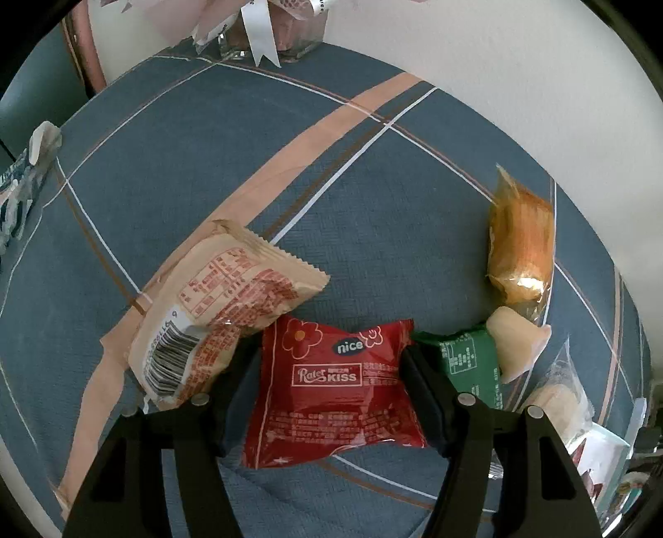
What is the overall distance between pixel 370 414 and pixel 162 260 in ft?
0.465

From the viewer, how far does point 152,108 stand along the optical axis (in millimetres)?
174

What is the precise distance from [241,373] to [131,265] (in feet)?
0.382

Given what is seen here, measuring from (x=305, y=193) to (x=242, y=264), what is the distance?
88 mm

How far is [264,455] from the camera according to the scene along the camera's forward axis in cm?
8.1

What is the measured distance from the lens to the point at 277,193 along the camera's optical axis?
0.156m

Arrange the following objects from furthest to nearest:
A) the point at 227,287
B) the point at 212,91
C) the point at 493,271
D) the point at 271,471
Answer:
the point at 212,91, the point at 493,271, the point at 271,471, the point at 227,287

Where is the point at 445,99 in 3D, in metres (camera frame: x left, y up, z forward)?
(-0.145, 0.226, 0.233)

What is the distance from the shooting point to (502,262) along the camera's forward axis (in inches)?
5.35

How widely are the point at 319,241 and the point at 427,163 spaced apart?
12.0 cm

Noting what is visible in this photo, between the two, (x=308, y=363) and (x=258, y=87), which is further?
(x=258, y=87)

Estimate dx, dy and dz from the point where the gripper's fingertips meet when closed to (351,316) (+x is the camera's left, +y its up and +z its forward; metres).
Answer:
(-0.012, 0.016, 0.008)

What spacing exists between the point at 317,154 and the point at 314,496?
0.223 metres

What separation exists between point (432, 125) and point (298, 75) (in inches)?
5.97

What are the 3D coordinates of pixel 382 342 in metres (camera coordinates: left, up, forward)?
(-0.022, -0.025, 0.102)

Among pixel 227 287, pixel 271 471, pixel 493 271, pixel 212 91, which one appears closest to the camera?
pixel 227 287

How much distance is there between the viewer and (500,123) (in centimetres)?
22.9

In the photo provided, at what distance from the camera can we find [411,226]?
16.2 cm

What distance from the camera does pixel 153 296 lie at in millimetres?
126

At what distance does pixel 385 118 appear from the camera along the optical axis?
0.196 metres

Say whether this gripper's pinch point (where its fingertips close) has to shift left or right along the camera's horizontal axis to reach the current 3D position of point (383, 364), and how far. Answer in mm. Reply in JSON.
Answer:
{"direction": "right", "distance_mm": 22}

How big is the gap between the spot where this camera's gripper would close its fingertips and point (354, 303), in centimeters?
2.9

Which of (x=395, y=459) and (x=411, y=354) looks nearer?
(x=411, y=354)

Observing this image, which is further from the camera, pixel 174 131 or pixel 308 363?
pixel 174 131

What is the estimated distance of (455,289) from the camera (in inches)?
6.00

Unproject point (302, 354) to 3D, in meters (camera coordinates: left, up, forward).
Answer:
(0.010, -0.028, 0.097)

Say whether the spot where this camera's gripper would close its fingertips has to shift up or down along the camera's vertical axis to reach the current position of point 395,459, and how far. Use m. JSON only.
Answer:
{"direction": "down", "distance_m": 0.067}
